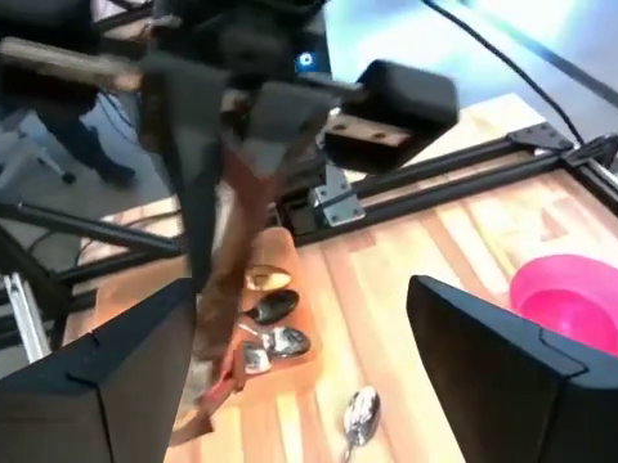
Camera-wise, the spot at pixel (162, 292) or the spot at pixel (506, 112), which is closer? spot at pixel (162, 292)
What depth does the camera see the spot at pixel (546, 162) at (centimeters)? 59.2
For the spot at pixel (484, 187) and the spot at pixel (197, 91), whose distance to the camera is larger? spot at pixel (484, 187)
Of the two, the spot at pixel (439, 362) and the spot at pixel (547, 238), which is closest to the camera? spot at pixel (439, 362)
